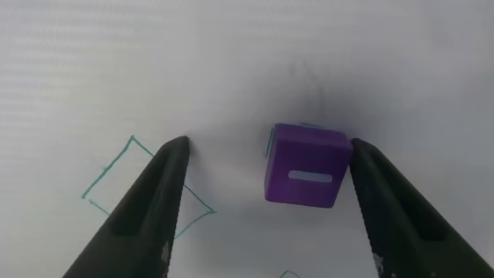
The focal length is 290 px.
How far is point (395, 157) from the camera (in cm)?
12.6
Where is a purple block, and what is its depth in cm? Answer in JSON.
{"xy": [310, 154], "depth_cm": 10.8}
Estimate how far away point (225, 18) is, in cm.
10.0
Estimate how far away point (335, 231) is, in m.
0.147
